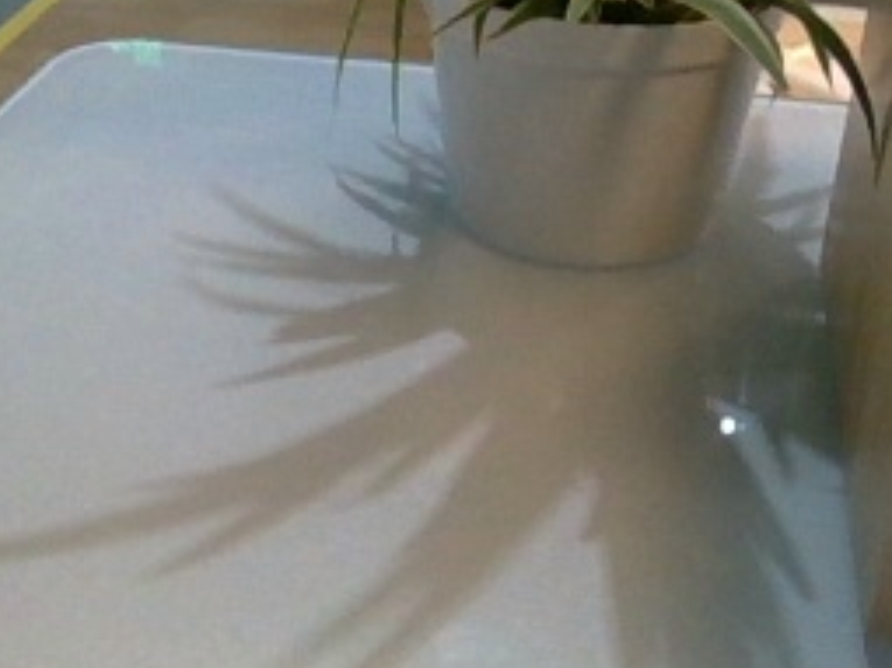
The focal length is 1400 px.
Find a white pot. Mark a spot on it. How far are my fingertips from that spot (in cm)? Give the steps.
Where the fingertips would meet: pixel (540, 597), depth ~ 10.2 cm
White pot: pixel (592, 127), depth ~ 62.8 cm
Ahead = object depth - fingertip depth = 62.8 - 10.2 = 52.6 cm
Right of the fingertips ~ 6.9 cm
Down from the fingertips ~ -10.0 cm
Straight-line distance = sqrt(ahead**2 + right**2 + down**2) = sqrt(52.6**2 + 6.9**2 + (-10.0)**2) = 54.0 cm
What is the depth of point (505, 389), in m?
0.60
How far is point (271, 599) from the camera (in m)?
0.49
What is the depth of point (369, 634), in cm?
47.1
